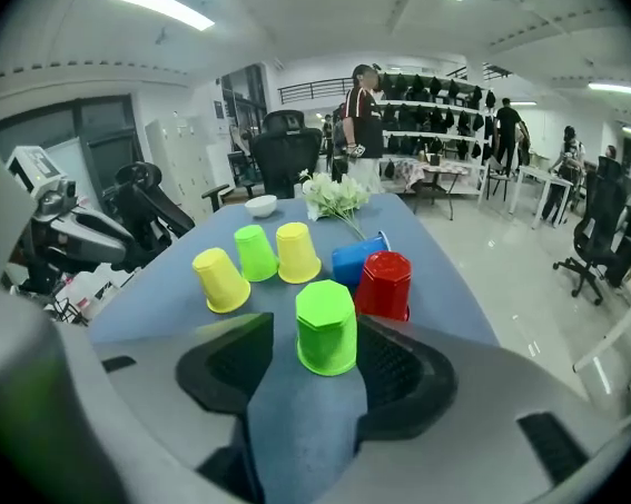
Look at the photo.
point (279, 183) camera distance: 112.0 centimeters
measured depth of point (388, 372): 6.9 centimeters
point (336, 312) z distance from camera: 13.2 centimeters
